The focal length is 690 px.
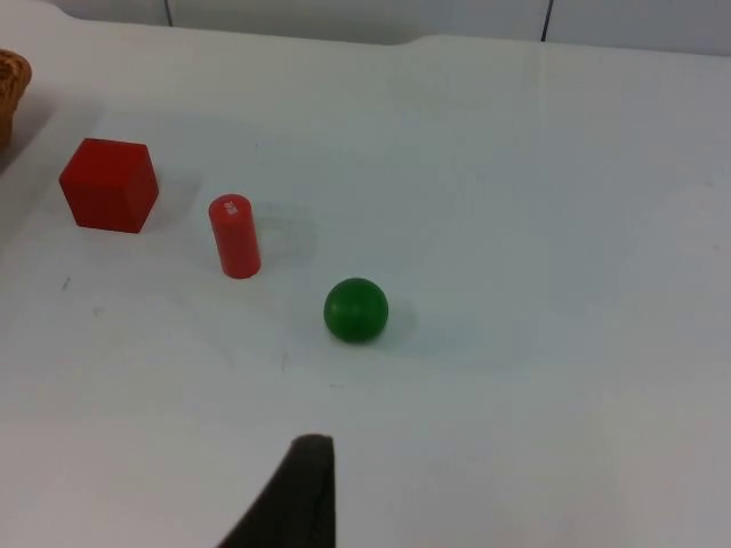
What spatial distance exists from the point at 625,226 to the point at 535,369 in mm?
163

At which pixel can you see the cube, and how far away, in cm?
(109, 186), 50.4 cm

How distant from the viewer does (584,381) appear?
1.491 ft

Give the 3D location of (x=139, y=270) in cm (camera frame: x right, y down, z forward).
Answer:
(-16.5, -1.7, 51.5)

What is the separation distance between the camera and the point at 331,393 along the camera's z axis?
447 mm

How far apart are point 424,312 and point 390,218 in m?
0.098

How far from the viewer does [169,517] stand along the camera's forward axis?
394 millimetres

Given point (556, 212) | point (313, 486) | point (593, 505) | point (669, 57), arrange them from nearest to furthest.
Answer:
point (313, 486)
point (593, 505)
point (556, 212)
point (669, 57)

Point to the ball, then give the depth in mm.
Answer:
(355, 309), 451 mm

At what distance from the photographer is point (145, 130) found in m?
0.621

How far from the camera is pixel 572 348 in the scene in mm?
472

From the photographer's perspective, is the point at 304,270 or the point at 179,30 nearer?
the point at 304,270

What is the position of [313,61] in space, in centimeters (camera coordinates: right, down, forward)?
(-5.0, -23.2, 69.7)

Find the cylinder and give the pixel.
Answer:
(234, 236)

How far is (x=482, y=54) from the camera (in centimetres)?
70.9

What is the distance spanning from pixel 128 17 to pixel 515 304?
0.543 m

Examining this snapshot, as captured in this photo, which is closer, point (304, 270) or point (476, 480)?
point (476, 480)

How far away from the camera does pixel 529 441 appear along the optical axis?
16.80 inches

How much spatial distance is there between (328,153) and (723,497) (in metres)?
0.392

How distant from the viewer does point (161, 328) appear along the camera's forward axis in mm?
480
